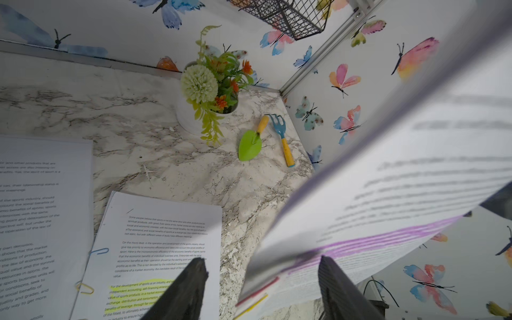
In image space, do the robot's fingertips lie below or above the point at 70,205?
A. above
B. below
B

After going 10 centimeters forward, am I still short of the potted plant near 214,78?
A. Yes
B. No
A

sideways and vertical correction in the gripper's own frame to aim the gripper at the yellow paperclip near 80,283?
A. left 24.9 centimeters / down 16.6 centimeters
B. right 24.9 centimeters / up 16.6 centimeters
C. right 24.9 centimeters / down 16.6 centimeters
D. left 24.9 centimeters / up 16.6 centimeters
A

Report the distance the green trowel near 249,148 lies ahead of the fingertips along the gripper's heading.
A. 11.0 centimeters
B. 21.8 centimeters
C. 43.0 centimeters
C

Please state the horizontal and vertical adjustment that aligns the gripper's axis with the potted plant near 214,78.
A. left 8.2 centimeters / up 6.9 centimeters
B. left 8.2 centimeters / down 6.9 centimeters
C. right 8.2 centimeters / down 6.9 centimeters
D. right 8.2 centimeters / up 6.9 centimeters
A

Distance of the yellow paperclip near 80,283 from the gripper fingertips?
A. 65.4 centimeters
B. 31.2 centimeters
B

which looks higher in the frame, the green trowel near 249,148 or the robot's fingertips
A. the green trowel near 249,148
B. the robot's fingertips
A

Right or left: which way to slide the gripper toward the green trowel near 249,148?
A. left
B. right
A

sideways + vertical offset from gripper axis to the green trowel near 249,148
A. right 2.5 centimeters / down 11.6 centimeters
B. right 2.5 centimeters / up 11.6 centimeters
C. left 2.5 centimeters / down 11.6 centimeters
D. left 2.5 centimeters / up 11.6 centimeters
C

